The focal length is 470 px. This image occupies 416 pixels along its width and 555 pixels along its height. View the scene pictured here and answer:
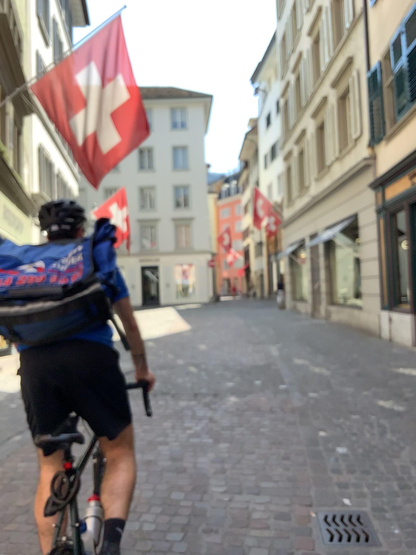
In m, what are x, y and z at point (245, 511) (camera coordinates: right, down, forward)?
(0.22, 1.47, 2.92)

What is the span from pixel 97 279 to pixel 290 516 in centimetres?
205

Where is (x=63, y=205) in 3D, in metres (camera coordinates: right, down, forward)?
(-0.68, -0.33, 2.19)

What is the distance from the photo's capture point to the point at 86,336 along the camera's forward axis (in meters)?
1.72

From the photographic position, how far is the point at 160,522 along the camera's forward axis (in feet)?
9.23

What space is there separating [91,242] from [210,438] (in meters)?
2.90

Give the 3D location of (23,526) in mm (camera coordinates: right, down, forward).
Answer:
(-1118, 1516, 2830)

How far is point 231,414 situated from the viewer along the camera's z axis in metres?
4.84

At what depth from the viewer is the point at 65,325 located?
5.31 feet

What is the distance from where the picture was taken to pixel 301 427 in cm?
441

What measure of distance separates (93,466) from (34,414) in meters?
0.29

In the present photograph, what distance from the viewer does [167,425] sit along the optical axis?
4562 millimetres

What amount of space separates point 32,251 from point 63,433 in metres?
0.73

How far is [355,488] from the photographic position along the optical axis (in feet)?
10.5

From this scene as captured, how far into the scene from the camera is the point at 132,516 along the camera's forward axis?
289cm

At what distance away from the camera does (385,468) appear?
11.5 ft
